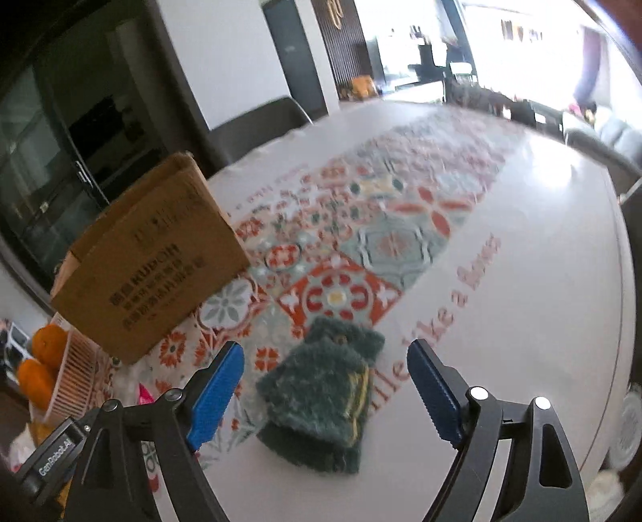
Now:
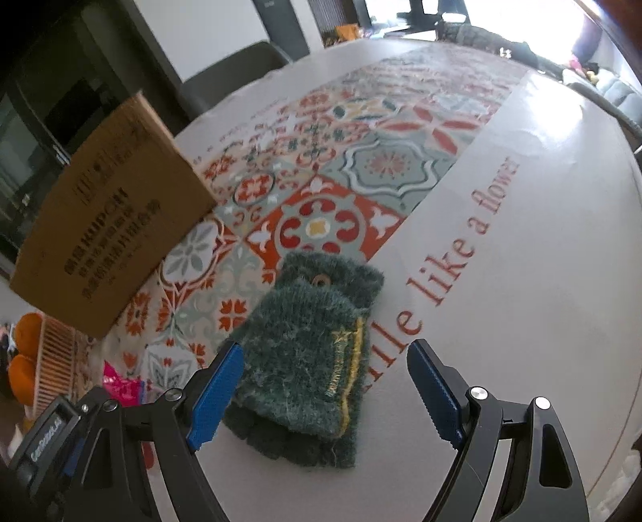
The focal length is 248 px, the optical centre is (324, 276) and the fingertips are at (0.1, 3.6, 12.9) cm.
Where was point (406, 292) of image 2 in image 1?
[400, 350]
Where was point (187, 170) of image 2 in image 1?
[229, 235]
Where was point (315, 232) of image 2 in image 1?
[335, 301]
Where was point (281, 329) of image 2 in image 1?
[311, 372]
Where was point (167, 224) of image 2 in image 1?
[208, 277]
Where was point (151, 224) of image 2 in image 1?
[194, 275]
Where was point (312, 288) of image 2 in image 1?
[334, 345]
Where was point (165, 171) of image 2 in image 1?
[212, 234]
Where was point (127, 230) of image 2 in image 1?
[174, 278]
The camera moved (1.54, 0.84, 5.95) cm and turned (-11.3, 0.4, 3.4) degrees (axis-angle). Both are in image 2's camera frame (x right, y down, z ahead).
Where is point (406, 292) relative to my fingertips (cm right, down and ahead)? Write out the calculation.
Match in image 1: (400, 350)
Lens distortion: small
Corrected for the turn = (400, 350) rotated by (11.3, -0.4, -3.4) degrees = (398, 295)
Shift in x = 398 - 406 = -8 px, too small to triangulate
Estimated depth ~ 14.8 cm
Right of the camera ~ 5.1 cm
Down from the camera ~ 1.0 cm
Offset = (right, down, depth) - fingertips = (5.1, 1.0, 14.8) - (0.1, 3.6, 12.9) = (5.0, -2.6, 1.9) cm
Between the fingers? no
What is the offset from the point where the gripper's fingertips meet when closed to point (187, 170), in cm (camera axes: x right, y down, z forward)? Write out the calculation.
Match in image 1: (229, 235)
Lens distortion: too large to triangulate
Estimated depth ~ 19.0 cm
Right of the camera ~ -12.8 cm
Down from the camera ~ -9.8 cm
Offset = (right, down, depth) - fingertips = (-12.8, -9.8, 19.0) - (0.1, 3.6, 12.9) = (-12.9, -13.4, 6.1) cm
Between the fingers? no
